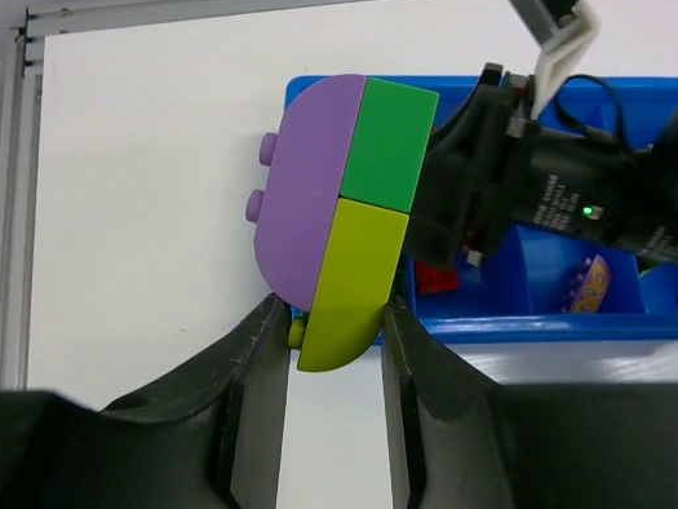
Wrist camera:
Range to point (49,363) (centimeters)? Number only.
Answer: 40.3
Range to point (238,119) (centimeters)? Number only.
Answer: 46.9
Range to point (373,125) (centimeters)? Number only.
Answer: 12.7
Range to point (358,239) (centimeters)? Number only.
Answer: 13.0
Range to point (246,141) (centimeters)? Number only.
Answer: 46.1
Range to point (202,282) (centimeters)? Number only.
Answer: 42.1
From the camera's point of view, is point (314,492) more than 20 cm away? Answer yes or no.
Answer: yes
How far from point (49,363) is point (238,119) (centimeters)? Number only.
Answer: 25.7
